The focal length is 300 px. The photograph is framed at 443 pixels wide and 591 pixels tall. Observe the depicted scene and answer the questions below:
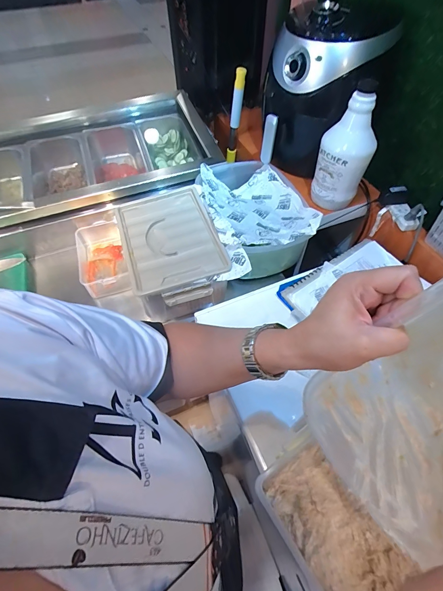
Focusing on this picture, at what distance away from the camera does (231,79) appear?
38.04 inches

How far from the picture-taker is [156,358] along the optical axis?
0.33m

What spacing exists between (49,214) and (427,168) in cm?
101.6

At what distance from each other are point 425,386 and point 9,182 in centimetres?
119.9

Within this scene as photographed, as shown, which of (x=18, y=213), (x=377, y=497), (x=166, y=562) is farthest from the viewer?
(x=18, y=213)

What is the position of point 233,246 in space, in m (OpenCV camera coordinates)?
(0.028, -0.110, 0.680)

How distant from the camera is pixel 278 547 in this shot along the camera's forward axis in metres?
0.87

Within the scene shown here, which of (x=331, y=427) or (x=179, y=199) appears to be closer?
(x=331, y=427)

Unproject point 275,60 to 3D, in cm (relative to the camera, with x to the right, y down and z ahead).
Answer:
(13.2, -57.5, 73.7)

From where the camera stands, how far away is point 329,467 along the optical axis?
18.53 inches

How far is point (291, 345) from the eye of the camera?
0.880 feet

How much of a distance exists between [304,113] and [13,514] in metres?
0.91

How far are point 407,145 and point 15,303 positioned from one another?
979 mm

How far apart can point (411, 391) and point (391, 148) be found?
0.75 m

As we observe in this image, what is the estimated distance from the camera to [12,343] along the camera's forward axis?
0.20 metres

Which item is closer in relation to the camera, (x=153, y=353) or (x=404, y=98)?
(x=153, y=353)

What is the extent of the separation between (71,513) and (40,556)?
0.85 inches

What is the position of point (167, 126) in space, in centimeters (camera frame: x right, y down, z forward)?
(-19.0, -59.6, 106.2)

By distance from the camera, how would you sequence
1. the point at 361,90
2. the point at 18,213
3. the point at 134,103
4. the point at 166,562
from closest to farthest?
the point at 166,562, the point at 361,90, the point at 18,213, the point at 134,103

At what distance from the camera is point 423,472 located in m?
0.35

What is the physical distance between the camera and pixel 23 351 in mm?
203

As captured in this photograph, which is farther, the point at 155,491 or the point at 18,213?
the point at 18,213

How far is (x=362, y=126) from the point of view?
0.67 metres
